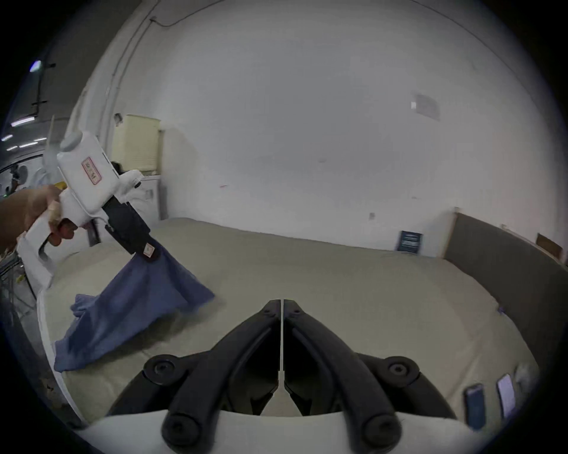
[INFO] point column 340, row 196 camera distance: 38 inches
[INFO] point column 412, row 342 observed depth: 11 inches
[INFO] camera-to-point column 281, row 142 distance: 37 inches
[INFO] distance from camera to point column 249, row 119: 36 inches
